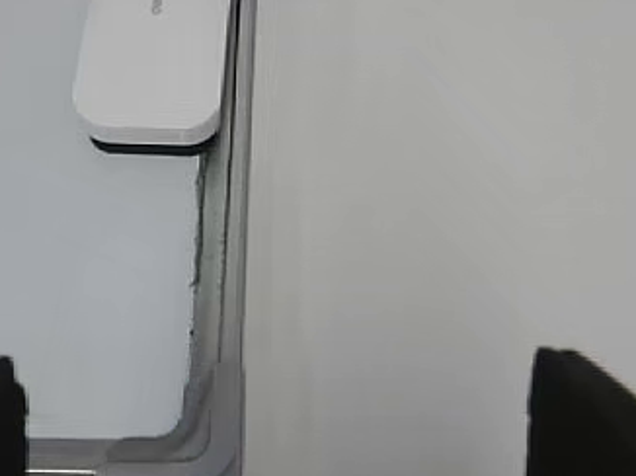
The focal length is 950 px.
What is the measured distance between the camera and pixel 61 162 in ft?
1.243

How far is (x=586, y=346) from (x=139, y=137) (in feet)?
0.606

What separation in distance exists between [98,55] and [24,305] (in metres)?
0.108

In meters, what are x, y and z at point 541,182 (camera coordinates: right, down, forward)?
(0.091, -0.023, 0.394)

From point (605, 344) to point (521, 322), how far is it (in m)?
0.030

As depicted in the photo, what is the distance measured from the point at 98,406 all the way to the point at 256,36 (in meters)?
0.189

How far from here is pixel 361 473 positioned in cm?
31.9

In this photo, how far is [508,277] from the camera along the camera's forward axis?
14.42 inches

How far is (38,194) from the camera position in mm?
369

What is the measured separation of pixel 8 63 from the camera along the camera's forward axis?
409 millimetres

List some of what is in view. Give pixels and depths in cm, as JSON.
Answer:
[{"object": "eraser", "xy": [157, 28], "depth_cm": 39.4}]

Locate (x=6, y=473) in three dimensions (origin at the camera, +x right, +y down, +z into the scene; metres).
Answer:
(-0.036, 0.027, 0.110)

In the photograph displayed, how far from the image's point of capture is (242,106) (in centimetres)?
40.5

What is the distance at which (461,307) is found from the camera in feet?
1.174

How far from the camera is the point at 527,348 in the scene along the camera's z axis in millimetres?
350

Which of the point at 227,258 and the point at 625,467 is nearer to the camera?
the point at 625,467

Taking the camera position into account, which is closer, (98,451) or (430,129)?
(98,451)

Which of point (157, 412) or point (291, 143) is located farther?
point (291, 143)
